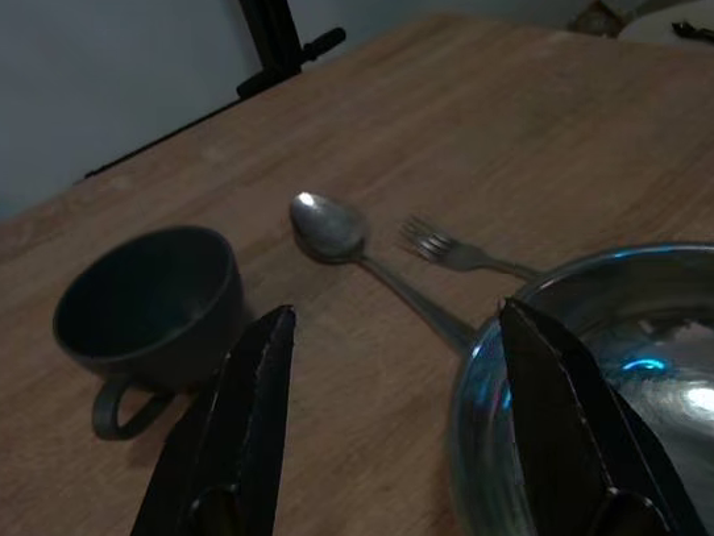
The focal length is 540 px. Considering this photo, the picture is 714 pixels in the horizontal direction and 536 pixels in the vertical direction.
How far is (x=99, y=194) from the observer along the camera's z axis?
476 millimetres

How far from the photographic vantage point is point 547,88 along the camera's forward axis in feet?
1.495

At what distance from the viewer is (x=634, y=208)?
1.059 ft

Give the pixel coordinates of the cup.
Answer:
[148, 306]

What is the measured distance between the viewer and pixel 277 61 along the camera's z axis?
0.914 m

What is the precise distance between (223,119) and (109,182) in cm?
12.8

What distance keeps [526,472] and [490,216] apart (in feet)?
0.892

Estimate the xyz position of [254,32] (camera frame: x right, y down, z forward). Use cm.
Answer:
(-17.7, -40.7, 90.1)

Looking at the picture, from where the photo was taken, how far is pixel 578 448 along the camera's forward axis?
0.073 metres

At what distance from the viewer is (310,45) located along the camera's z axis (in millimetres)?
937

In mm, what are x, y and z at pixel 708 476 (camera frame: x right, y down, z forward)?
(125, 74, 193)

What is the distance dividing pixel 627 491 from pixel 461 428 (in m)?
0.118

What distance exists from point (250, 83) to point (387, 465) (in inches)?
30.92

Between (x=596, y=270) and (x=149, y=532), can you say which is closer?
(x=149, y=532)

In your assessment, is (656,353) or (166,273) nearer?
(656,353)

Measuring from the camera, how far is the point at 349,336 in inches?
11.59

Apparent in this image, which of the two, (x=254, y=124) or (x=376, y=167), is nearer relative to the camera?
(x=376, y=167)

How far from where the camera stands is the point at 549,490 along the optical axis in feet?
0.260
